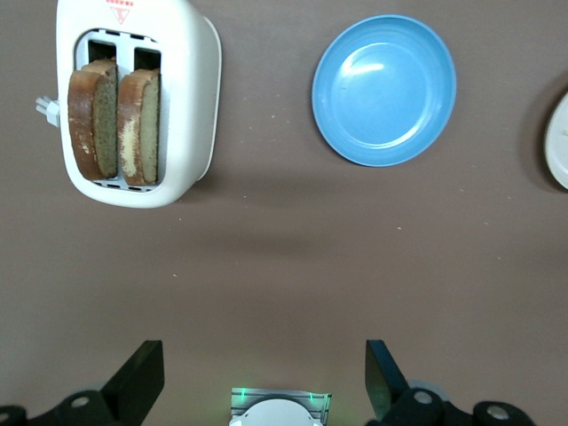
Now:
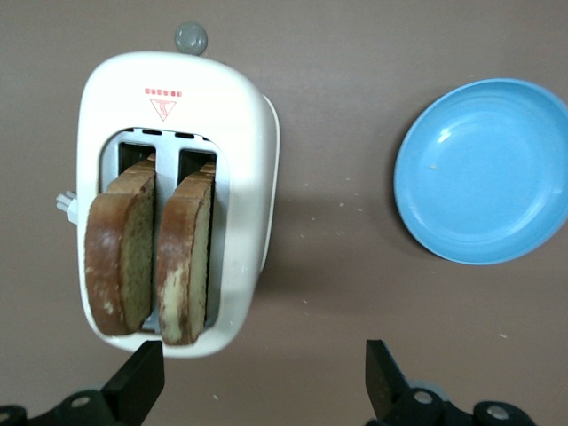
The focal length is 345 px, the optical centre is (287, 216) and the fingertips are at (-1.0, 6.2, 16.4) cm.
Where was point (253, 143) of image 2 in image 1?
[187, 45]
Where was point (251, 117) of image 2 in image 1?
[185, 24]
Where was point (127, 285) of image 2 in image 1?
[98, 137]
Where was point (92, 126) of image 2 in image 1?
[67, 24]
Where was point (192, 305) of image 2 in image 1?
[143, 153]
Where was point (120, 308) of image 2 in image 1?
[93, 151]
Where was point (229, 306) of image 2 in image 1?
[173, 167]
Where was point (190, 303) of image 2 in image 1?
[141, 148]
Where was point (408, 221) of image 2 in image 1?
[325, 131]
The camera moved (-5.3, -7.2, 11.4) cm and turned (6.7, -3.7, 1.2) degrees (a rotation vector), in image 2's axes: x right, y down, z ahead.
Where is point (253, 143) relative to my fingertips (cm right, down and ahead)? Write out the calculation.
Match in image 1: (187, 45)
Lens distortion: small
Without the rotation = (187, 45) rotated by (-6.7, 3.7, -1.2) degrees = (212, 97)
Disparity in y = 97 − 143 = -46 px
Pixels from centre = 97 − 216 = -119 px
Depth = (focal length × move down − pixels from centre × move ahead) / disparity = (345 × (-7.2) − (-119) × 11.4) / (-46) = (-2484 − (-1356.6)) / (-46) = -1127.4 / (-46) = 24.5 cm
Right of the camera = (x − centre x) × depth / focal length = (253 − 287) × 24.5 / 345 = -2.4 cm
Down from the camera = (y − centre y) × depth / focal length = (143 − 216) × 24.5 / 345 = -5.2 cm
Offset = (right, down, depth) − fingertips = (-2.4, -5.2, 24.5) − (-1.0, 6.2, 16.4) = (-1.4, -11.4, 8.1) cm
Between the fingers? no
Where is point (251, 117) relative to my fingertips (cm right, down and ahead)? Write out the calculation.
Match in image 1: (185, 24)
Lens distortion: small
Without the rotation = (185, 24) rotated by (-6.7, 3.7, -1.2) degrees = (210, 78)
Disparity in x = 210 − 251 = -41 px
Pixels from centre = 210 − 287 = -77 px
Depth = (focal length × move right − pixels from centre × move ahead) / disparity = (345 × (-5.3) − (-77) × 11.4) / (-41) = (-1828.5 − (-877.8)) / (-41) = -950.7 / (-41) = 23.2 cm
Right of the camera = (x − centre x) × depth / focal length = (251 − 287) × 23.2 / 345 = -2.4 cm
Down from the camera = (y − centre y) × depth / focal length = (117 − 216) × 23.2 / 345 = -6.7 cm
Offset = (right, down, depth) − fingertips = (-2.4, -6.7, 23.2) − (-1.0, 6.2, 16.4) = (-1.4, -12.9, 6.8) cm
Between the fingers? no
